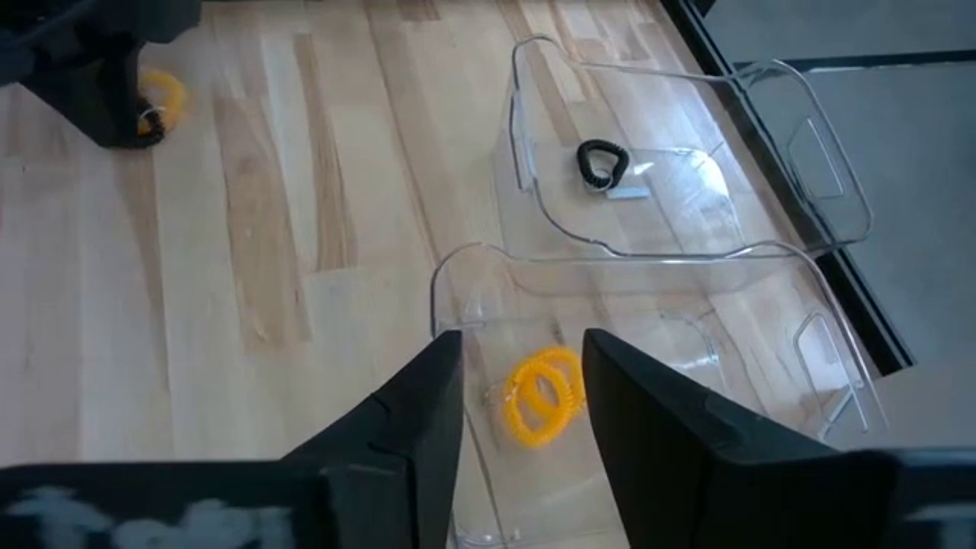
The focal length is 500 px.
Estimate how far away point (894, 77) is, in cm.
218.2
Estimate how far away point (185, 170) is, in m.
0.366
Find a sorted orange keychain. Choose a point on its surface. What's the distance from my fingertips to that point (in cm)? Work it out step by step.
Where the fingertips would meet: at (533, 355), depth ≈ 10.9 cm
Sorted orange keychain: at (542, 395), depth ≈ 34.2 cm
Forward = object depth - fingertip depth = 34.2 - 10.9 = 23.3 cm
Right of the fingertips ≈ 2.8 cm
Down from the fingertips ≈ 6.7 cm
Distance = √(forward² + right² + down²) = √(23.3² + 2.8² + 6.7²) = 24.4 cm
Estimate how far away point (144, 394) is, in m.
0.299
